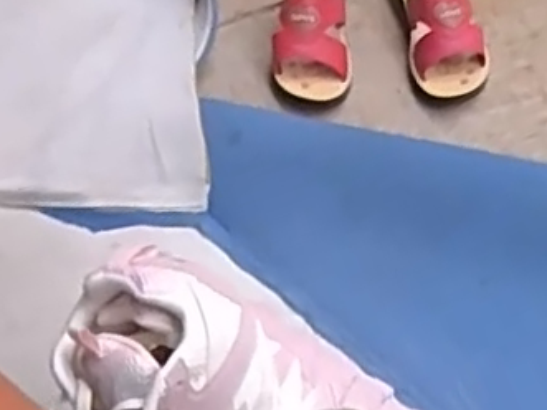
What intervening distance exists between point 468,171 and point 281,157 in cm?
18.3

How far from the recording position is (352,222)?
0.888 meters

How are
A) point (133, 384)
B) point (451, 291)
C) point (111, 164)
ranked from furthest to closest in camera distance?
point (111, 164) > point (451, 291) > point (133, 384)

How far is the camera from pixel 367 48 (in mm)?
1037

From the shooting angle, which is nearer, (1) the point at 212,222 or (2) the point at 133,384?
(2) the point at 133,384

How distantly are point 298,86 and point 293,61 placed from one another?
0.090ft

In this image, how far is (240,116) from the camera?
3.196 ft

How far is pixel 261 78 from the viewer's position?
3.447 feet

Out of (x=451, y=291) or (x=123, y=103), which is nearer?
(x=451, y=291)

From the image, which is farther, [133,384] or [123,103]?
[123,103]

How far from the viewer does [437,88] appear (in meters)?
1.002

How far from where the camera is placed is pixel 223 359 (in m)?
0.585

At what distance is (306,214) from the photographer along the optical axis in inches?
35.53

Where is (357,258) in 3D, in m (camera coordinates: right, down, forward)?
(0.080, 0.050, 0.880)

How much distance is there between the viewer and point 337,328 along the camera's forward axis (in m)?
0.871

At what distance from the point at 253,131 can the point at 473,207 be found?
0.234 metres

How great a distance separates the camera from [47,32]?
1067 mm

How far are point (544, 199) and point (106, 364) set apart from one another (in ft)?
1.464

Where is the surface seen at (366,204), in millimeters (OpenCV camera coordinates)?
(89, -1, 889)

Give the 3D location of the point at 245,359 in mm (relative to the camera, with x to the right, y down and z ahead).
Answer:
(-17, 97, 596)

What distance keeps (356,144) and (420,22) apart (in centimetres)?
18.7

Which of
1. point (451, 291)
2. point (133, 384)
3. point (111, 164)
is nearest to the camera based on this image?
point (133, 384)

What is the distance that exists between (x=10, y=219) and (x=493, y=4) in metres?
0.579
